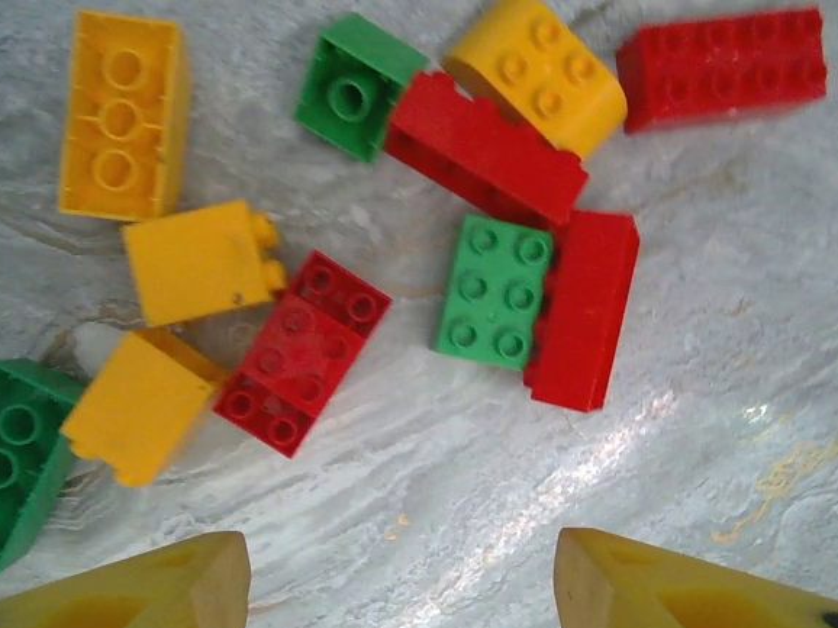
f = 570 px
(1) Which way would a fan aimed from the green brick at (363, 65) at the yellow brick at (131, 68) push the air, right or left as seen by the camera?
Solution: Left
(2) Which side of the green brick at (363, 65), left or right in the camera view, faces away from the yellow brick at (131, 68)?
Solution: Right
